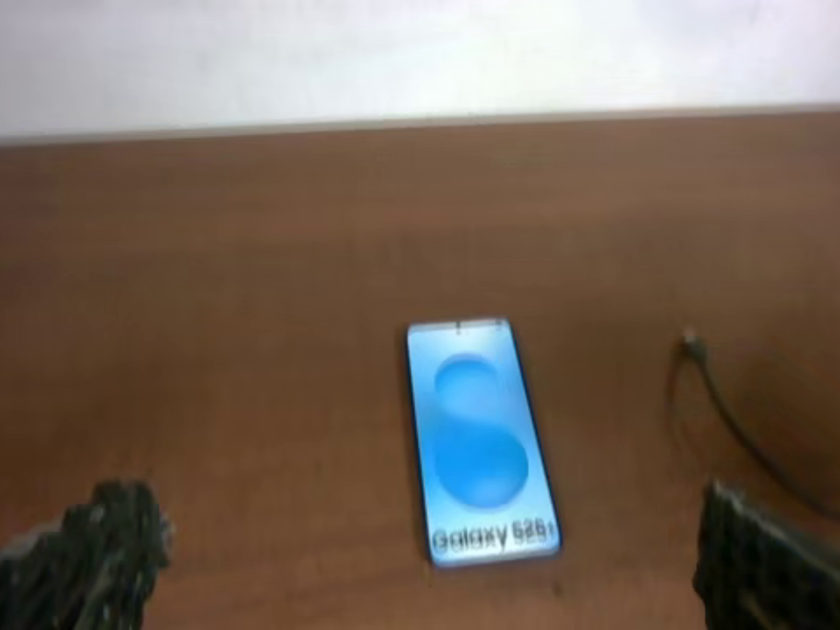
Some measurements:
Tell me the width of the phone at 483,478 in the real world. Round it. Roughly 3in
